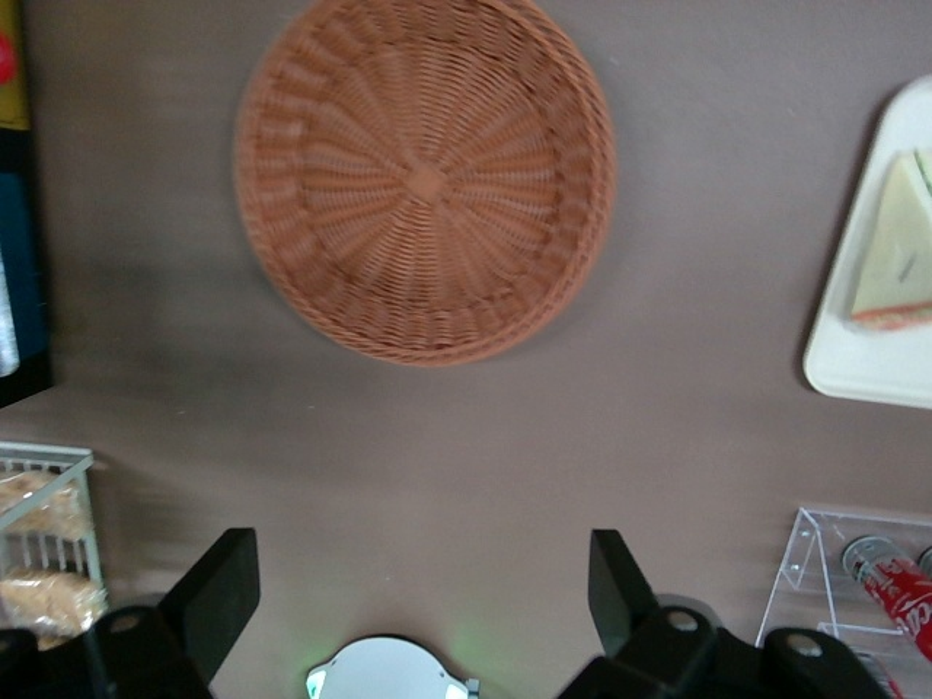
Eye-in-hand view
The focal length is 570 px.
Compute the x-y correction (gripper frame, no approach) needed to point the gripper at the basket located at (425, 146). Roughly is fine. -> In the gripper's frame, pointing the fingers straight at the basket located at (425, 146) calls for a shift of 2 centimetres to the left and 17 centimetres up.
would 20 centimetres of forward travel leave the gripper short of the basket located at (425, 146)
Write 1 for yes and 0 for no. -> 1
